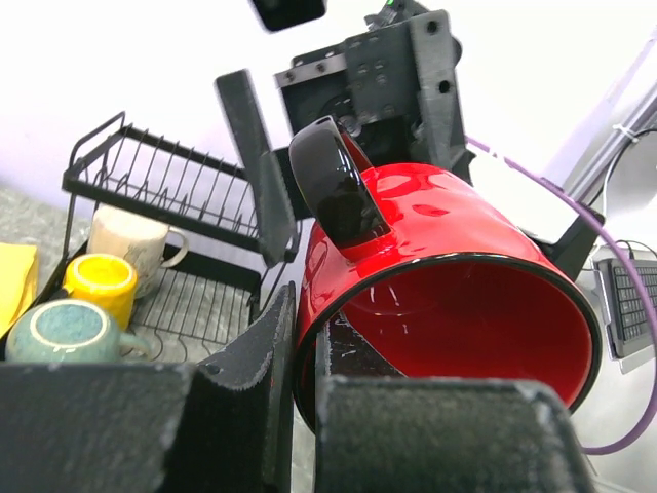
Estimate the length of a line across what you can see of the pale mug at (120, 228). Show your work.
True size ≈ 12.0 cm
Endpoints: (98, 208), (160, 266)
Apparent size = √((160 - 98)² + (266 - 208)²) = 85 px
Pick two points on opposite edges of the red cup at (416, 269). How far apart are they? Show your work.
True size ≈ 7.0 cm
Endpoints: (305, 272), (555, 267)
Apparent size = √((555 - 305)² + (272 - 267)²) = 250 px
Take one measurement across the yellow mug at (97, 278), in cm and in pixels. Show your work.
True size ≈ 9.0 cm
Endpoints: (71, 263), (134, 301)
Apparent size = √((134 - 71)² + (301 - 263)²) = 74 px
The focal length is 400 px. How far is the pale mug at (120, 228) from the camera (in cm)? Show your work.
Distance = focal length × true size / apparent size = 400 × 12.0 / 85 = 56.5 cm
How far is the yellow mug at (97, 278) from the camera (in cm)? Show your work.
Distance = focal length × true size / apparent size = 400 × 9.0 / 74 = 48.6 cm
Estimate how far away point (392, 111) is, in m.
0.24
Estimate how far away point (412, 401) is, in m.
0.03
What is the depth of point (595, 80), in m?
0.67
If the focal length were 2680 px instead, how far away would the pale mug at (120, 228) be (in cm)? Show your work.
Distance = focal length × true size / apparent size = 2680 × 12.0 / 85 = 378.4 cm
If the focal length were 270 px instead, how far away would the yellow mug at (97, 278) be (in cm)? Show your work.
Distance = focal length × true size / apparent size = 270 × 9.0 / 74 = 32.8 cm
